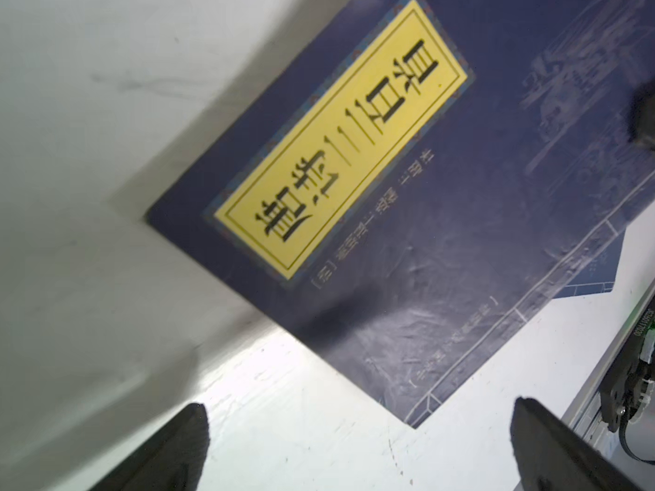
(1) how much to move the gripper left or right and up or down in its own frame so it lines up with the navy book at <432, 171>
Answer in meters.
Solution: Right by 0.024 meters / up by 0.058 meters
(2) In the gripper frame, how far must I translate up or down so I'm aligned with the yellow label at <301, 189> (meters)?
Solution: Up by 0.056 meters
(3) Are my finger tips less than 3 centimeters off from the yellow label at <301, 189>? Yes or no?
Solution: No
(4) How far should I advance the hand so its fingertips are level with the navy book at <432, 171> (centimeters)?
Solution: About 4.6 centimeters
